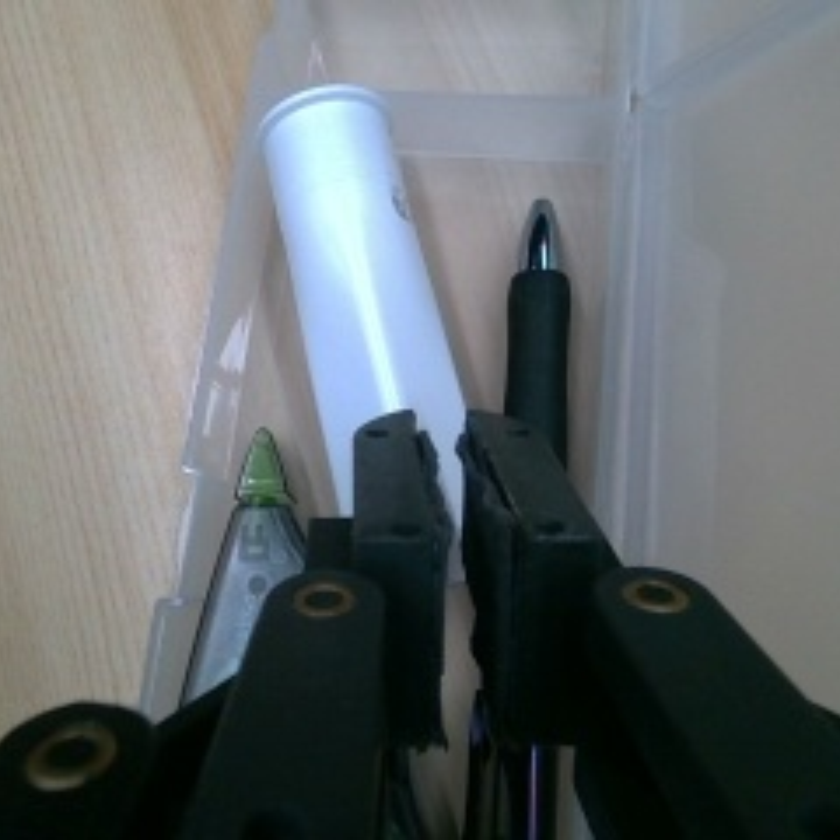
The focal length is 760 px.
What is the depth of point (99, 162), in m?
0.17
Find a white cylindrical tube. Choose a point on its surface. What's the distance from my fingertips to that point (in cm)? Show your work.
Where the fingertips would meet: at (437, 463), depth ≈ 11.2 cm
White cylindrical tube: at (379, 358), depth ≈ 12.1 cm
Forward = object depth - fingertip depth = 12.1 - 11.2 = 0.9 cm
Right of the fingertips ≈ -0.8 cm
Down from the fingertips ≈ -1.6 cm
Distance = √(forward² + right² + down²) = √(0.9² + (-0.8)² + (-1.6)²) = 2.0 cm
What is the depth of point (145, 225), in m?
0.16
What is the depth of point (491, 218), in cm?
15.5
